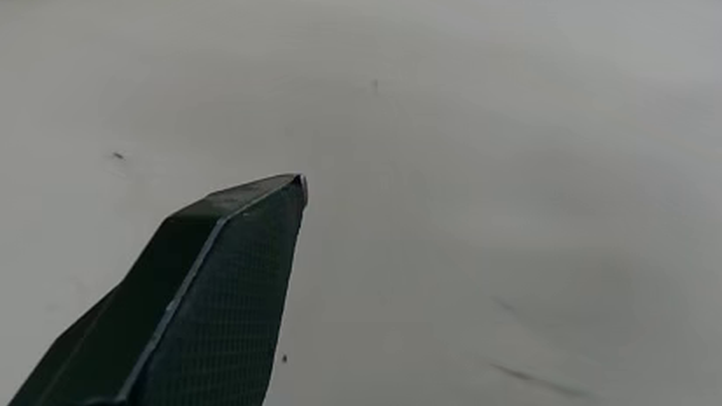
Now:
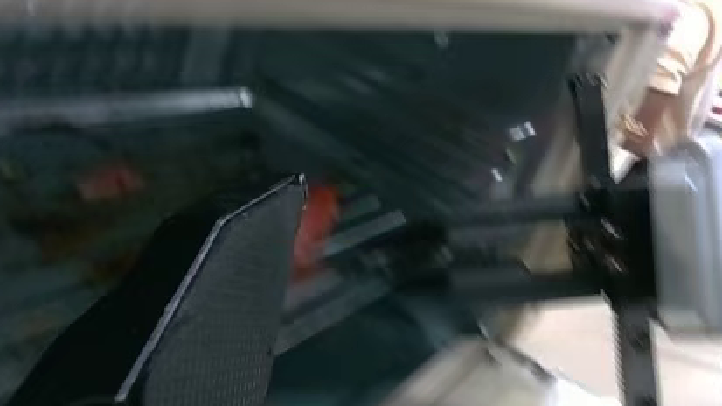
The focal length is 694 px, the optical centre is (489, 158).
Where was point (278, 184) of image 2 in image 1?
on the gripper
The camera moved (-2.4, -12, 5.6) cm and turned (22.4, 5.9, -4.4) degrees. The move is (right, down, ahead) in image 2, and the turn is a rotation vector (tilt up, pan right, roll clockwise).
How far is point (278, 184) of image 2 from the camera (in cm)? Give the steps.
Match in image 1: it moves with the camera, so can't triangulate
Estimated depth ~ 9.6 cm
